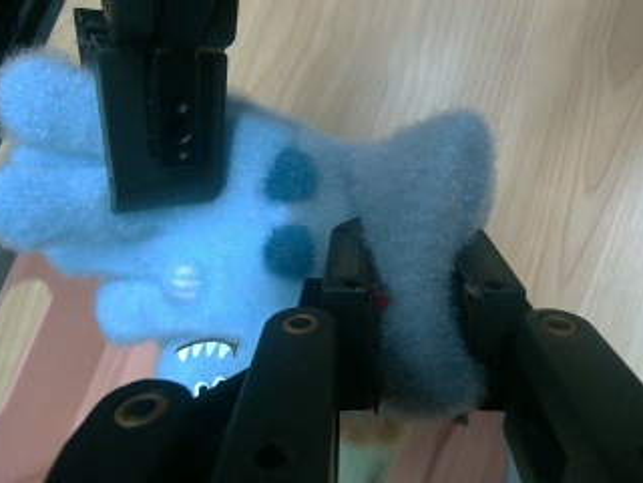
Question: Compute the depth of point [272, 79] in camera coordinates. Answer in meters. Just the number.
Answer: 0.310

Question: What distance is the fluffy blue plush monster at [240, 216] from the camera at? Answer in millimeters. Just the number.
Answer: 99

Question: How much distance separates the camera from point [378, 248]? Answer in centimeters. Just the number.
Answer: 8.4

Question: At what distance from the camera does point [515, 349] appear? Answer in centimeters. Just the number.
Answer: 7.1

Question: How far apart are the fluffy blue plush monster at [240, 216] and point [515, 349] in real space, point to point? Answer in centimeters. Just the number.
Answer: 6.3

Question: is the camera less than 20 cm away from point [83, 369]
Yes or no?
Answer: No

